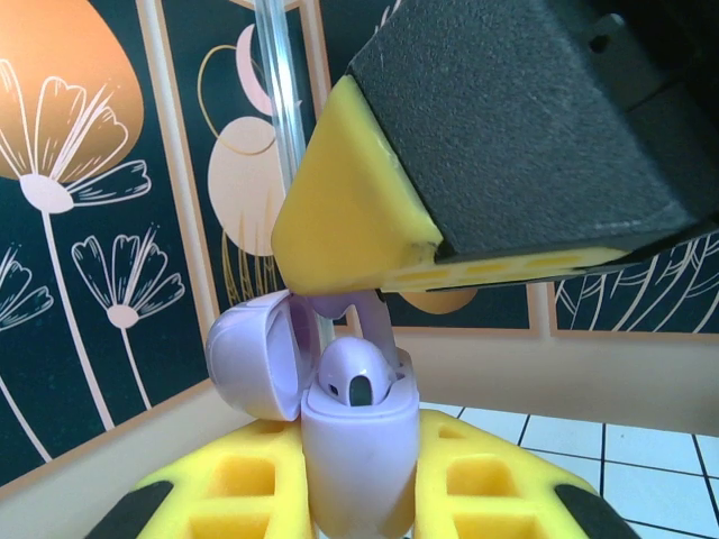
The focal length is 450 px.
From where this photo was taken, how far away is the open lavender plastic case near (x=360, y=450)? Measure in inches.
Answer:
2.6 in
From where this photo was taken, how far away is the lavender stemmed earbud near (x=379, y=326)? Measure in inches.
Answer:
3.4 in
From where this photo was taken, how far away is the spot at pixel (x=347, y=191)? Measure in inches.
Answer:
2.9 in
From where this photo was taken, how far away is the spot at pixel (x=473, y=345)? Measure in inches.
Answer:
30.4 in
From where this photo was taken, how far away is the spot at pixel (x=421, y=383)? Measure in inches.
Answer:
33.0 in
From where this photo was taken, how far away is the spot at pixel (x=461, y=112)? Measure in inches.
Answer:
2.6 in
